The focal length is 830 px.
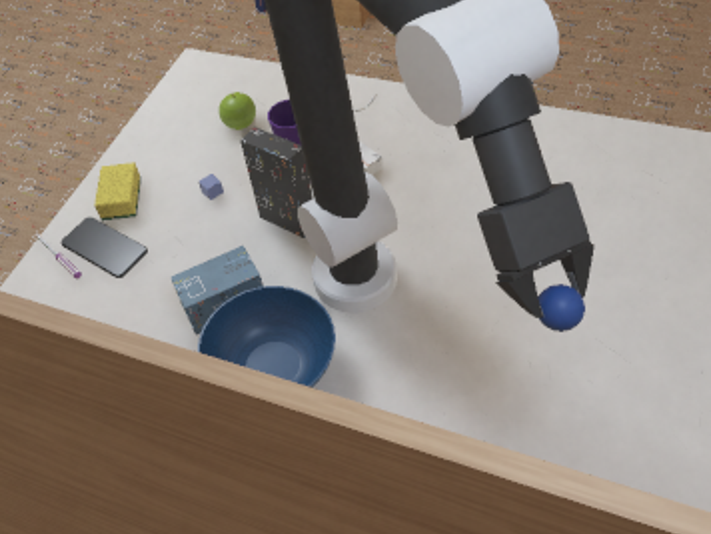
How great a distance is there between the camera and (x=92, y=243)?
1.354 meters

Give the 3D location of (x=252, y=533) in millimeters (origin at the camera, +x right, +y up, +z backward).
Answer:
(-106, -268, -844)

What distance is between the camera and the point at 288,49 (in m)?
0.934

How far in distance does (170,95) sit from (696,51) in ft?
5.458

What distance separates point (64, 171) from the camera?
2.415m

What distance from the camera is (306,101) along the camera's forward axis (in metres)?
0.980

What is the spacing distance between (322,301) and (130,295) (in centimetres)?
30.8

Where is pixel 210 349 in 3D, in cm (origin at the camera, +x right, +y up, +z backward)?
(-20.7, -11.6, -116.6)

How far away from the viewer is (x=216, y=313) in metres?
1.177

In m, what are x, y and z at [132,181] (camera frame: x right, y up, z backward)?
(-0.385, 0.148, -1.395)

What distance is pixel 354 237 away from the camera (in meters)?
1.121

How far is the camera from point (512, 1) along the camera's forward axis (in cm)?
70.5

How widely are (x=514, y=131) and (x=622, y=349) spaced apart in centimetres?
54.2

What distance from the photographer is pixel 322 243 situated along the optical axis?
1133 millimetres

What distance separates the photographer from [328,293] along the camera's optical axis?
121.8cm
